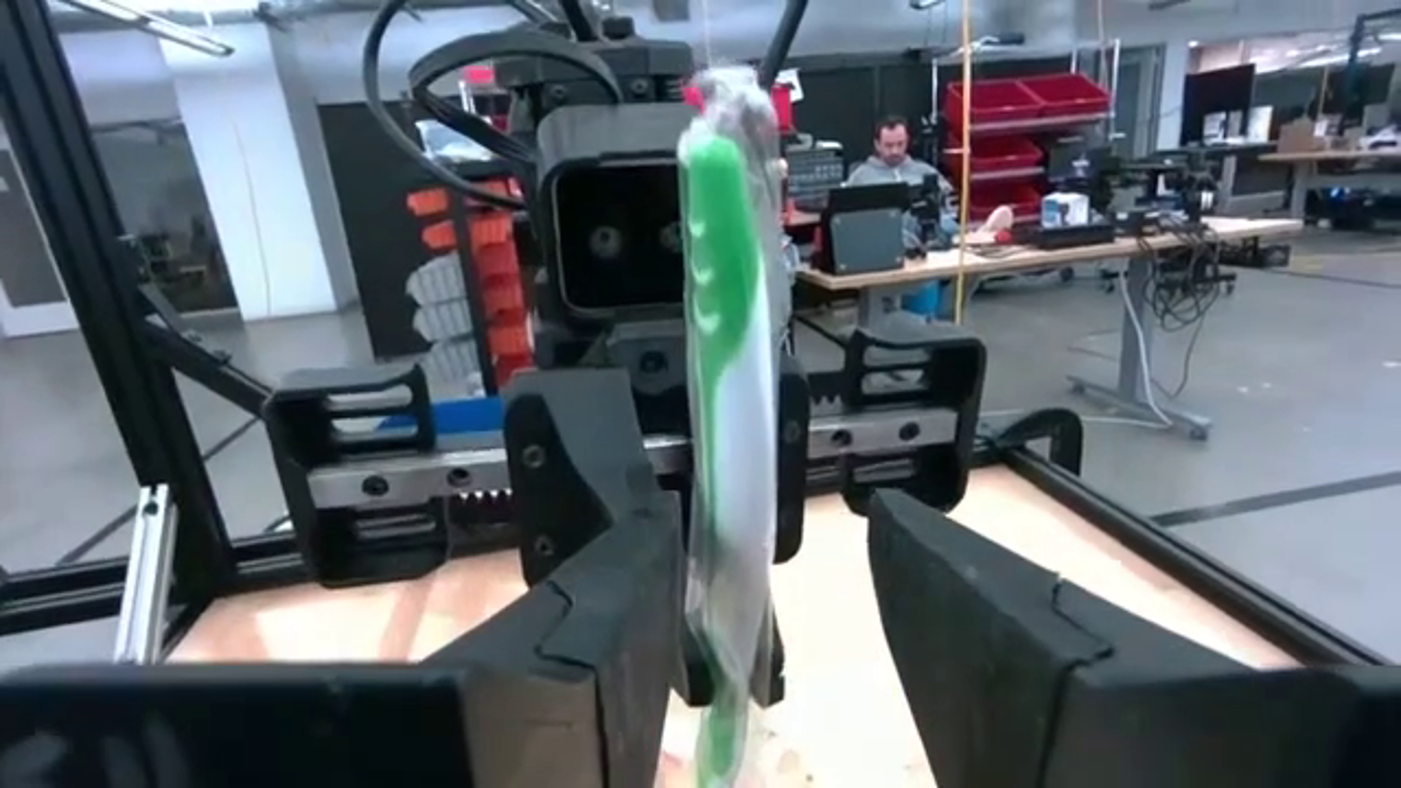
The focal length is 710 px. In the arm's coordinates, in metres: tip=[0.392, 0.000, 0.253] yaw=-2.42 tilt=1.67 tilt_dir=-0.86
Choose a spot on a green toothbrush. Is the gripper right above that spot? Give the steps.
Green toothbrush: pixel (727, 296)
Going straight down, the gripper lands at: (780, 616)
Error right in the picture ≈ -0.003 m
Error up in the picture ≈ 0.006 m
Picture right, in the arm's axes = (cos(yaw), sin(yaw)) = (cos(-2.42), sin(-2.42)) = (-0.751, -0.661)
Picture up, in the arm's axes = (-sin(yaw), cos(yaw)) = (0.661, -0.751)
Move = error right × picture right + error up × picture up = -0.003 × (-0.751, -0.661) + 0.006 × (0.661, -0.751) = (0.006, -0.003) m
New position = tip + move = (0.392, 0.000) + (0.006, -0.003) = (0.398, -0.003) m
Length of the move = √(0.006² + (-0.003)²) = 0.007 m
Lined up (within 0.02 m)? 0.007 < 0.02, so yes
